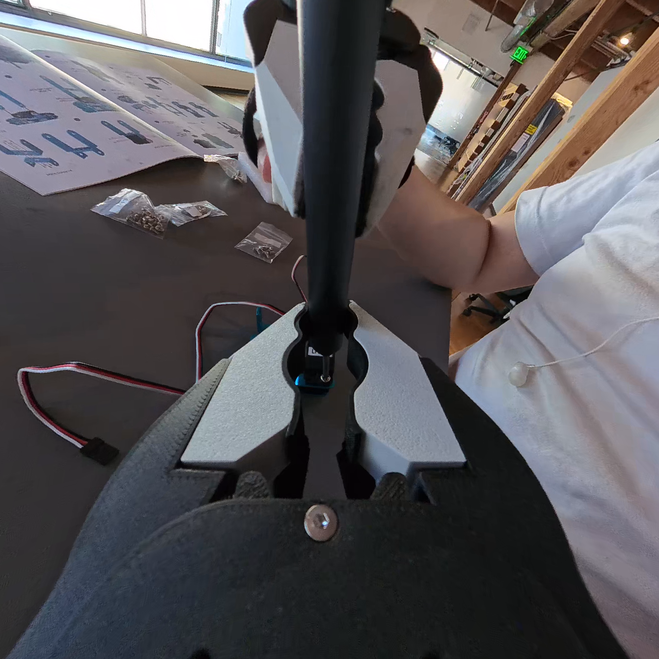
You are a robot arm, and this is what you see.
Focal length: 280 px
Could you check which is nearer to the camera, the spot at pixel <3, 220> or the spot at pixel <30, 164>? The spot at pixel <3, 220> is closer to the camera.
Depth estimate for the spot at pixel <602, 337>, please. The spot at pixel <602, 337> sits about 0.201 m away.
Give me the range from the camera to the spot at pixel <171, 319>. Around 0.201 m.
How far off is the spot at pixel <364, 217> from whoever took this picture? Roughly 0.094 m.
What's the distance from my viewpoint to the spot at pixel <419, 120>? Estimated at 0.112 m.
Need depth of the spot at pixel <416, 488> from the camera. That's 0.063 m.
